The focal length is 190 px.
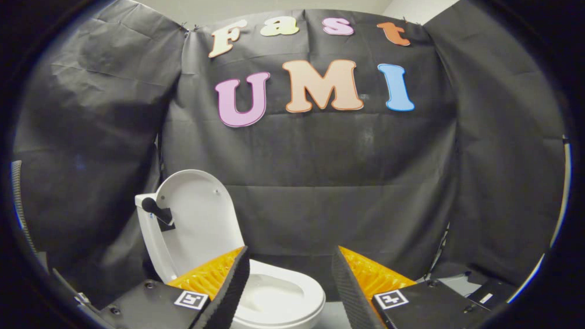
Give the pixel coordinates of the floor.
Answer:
(329, 323)

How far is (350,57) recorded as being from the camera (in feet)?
2.458

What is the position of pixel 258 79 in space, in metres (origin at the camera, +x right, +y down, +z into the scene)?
(-0.164, -0.469, 0.822)

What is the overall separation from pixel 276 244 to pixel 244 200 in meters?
0.280

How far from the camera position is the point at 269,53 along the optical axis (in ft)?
2.626

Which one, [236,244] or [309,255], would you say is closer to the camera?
[236,244]

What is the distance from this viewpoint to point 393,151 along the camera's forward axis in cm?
75.1

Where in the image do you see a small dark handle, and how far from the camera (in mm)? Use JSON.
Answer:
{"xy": [156, 209], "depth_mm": 395}

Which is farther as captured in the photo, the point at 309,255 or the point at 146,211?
the point at 309,255

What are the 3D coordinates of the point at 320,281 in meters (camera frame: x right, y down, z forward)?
(0.137, 0.661, 0.770)

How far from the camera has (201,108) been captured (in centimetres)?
87.7

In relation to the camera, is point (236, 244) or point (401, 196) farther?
point (401, 196)

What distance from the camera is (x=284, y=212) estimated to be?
0.805 meters

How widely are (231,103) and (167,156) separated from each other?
45.7 centimetres

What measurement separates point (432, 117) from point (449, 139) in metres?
0.159

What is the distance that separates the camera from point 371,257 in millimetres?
748

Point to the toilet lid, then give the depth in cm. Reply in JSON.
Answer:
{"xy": [197, 215], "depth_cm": 56.1}

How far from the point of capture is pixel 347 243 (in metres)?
0.769

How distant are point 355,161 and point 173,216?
717 mm

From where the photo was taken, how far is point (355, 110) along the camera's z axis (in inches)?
29.92
